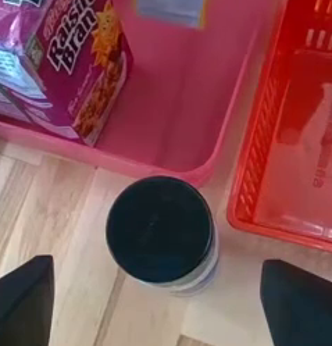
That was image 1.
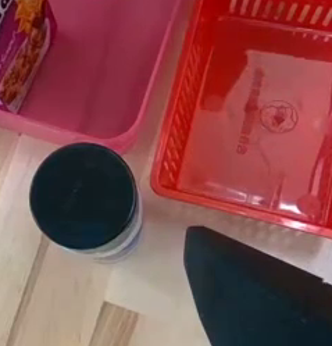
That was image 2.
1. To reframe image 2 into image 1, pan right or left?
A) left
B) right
A)
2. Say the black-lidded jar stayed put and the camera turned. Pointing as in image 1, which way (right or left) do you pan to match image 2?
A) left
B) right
B)
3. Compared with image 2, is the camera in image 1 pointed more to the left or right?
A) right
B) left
B)
